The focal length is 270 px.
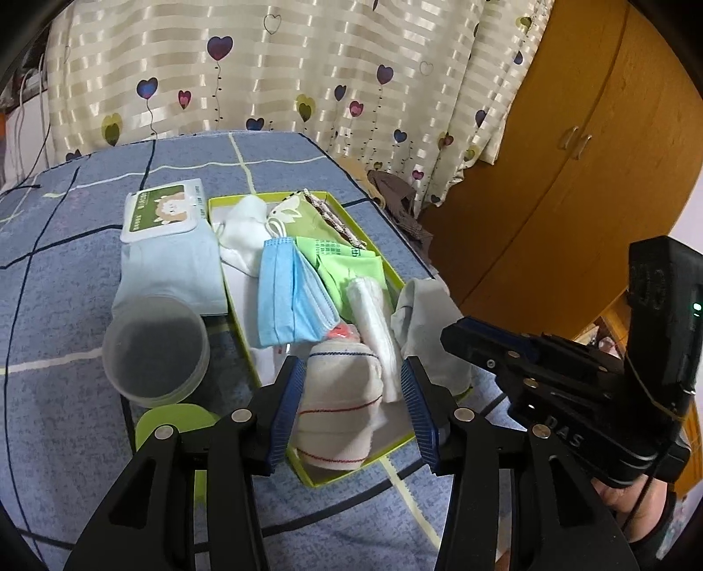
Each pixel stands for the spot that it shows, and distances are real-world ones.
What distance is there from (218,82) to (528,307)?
1.151m

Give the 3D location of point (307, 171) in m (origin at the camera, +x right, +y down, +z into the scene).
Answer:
(-0.071, -0.205, 0.414)

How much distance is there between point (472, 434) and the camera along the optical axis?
0.066 meters

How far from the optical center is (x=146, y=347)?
12.0cm

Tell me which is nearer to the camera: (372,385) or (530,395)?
(530,395)

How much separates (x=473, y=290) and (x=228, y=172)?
95.3 cm

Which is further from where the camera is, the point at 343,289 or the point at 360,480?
the point at 343,289

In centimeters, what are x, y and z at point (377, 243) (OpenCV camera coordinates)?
(3.5, -6.6, 33.8)

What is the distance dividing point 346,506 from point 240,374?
0.403 feet

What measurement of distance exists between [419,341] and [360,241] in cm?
12.5

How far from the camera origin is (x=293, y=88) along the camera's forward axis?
0.514 metres

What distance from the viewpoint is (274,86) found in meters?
0.478

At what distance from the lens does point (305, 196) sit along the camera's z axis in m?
0.268

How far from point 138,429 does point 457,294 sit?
1.130m

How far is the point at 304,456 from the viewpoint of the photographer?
5.34 inches

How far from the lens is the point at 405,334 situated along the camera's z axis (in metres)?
0.196

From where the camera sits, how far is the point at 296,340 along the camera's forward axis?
0.174m

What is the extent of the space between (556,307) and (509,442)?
92.3 cm

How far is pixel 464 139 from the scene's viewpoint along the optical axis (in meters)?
0.733

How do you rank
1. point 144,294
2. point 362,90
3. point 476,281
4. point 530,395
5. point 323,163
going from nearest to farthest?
point 530,395 → point 144,294 → point 323,163 → point 362,90 → point 476,281

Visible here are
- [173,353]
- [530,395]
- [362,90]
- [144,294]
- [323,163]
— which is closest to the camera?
[530,395]

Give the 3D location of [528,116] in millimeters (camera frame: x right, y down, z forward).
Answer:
(599, -599, 606)

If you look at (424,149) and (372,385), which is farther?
(424,149)
